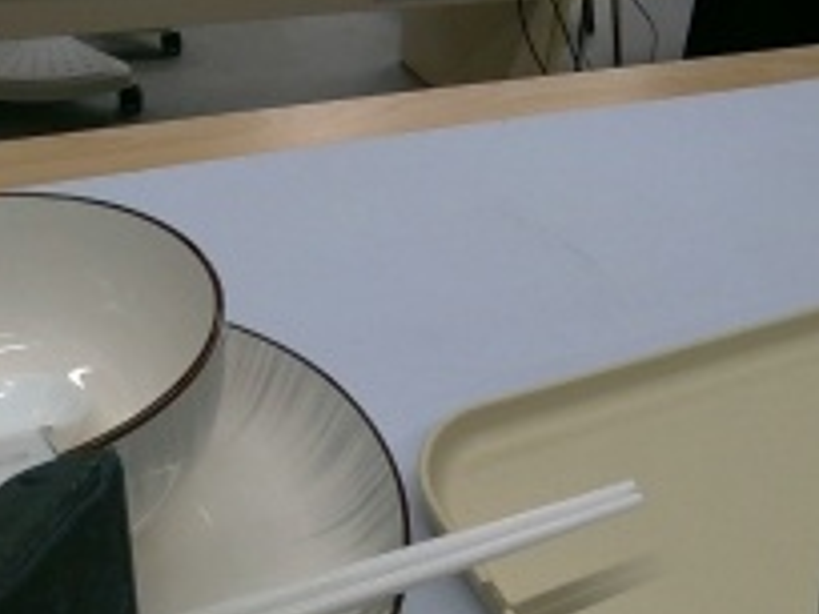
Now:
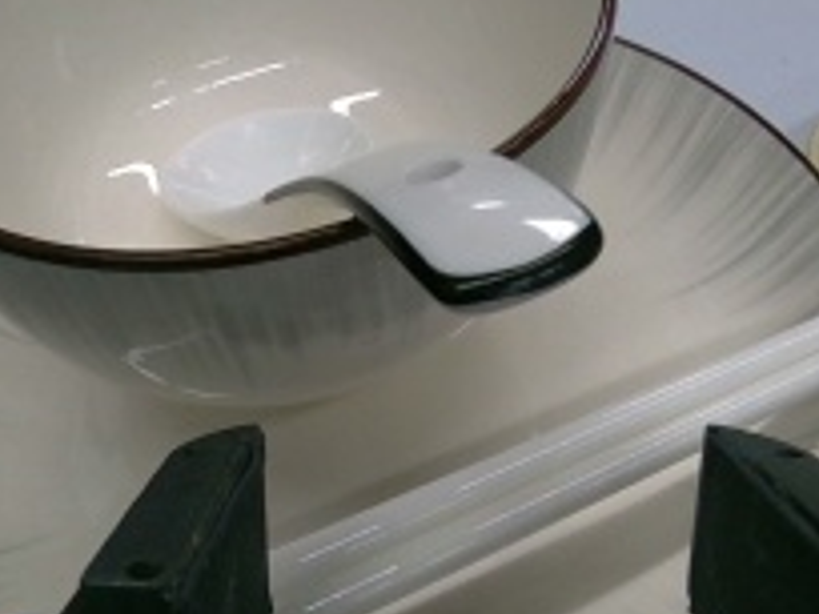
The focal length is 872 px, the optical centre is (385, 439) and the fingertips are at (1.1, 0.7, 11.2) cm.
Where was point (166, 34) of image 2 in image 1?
out of view
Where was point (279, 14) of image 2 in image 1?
[28, 311]
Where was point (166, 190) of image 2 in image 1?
out of view
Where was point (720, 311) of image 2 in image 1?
[329, 553]
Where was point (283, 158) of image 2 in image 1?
[21, 412]
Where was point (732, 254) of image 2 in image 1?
[344, 512]
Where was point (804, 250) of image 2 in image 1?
[379, 514]
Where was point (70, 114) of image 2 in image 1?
out of view
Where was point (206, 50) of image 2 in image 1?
out of view
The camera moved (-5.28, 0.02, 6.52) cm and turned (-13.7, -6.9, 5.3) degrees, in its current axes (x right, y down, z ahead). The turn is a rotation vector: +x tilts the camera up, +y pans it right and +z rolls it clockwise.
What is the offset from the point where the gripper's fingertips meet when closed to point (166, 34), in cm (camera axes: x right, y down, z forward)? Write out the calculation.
In image 1: out of view, so can't triangulate
Estimated depth ≈ 16.6 cm
Right of the camera = (x - centre x) · depth / focal length = (166 - 385) · 16.6 / 872 = -4.2 cm
Down from the camera = (y - centre y) · depth / focal length = (34 - 439) · 16.6 / 872 = -7.7 cm
Offset = (right, down, depth) - fingertips = (-4.2, -7.7, 16.6) - (1.1, 0.7, 11.2) = (-5.3, -8.4, 5.4) cm
Between the fingers? no
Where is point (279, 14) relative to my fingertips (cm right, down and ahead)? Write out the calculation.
In image 1: (28, 311)
Lens distortion: small
With the camera's turn undone = (28, 311) rotated by (13.7, 6.9, -5.3) degrees = (108, 127)
Disparity in x = 108 - 279 = -171 px
Pixels from centre = 108 - 385 = -277 px
Depth = (focal length · move right - pixels from centre · move ahead) / disparity = (872 · (-5.28) - (-277) · 6.52) / (-171) = (-4604.16 - (-1806.04)) / (-171) = -2798.12 / (-171) = 16.4 cm
Right of the camera = (x - centre x) · depth / focal length = (279 - 385) · 16.4 / 872 = -2.0 cm
Down from the camera = (y - centre y) · depth / focal length = (14 - 439) · 16.4 / 872 = -8.0 cm
Offset = (right, down, depth) - fingertips = (-2.0, -8.0, 16.4) - (1.1, 0.7, 11.2) = (-3.1, -8.7, 5.2) cm
Between the fingers? no
